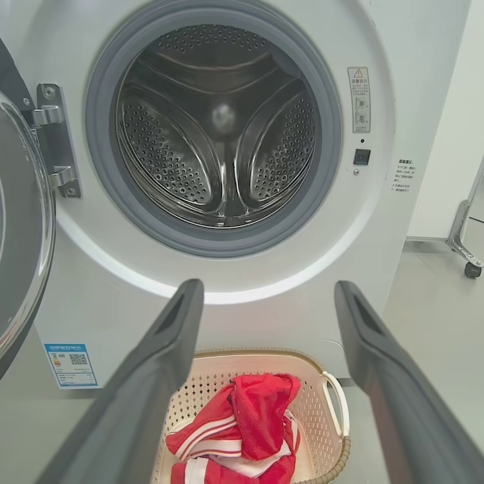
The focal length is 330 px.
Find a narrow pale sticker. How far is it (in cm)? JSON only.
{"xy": [357, 99], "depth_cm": 40.9}
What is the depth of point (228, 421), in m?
0.44
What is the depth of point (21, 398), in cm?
57.3
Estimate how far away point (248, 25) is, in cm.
35.6
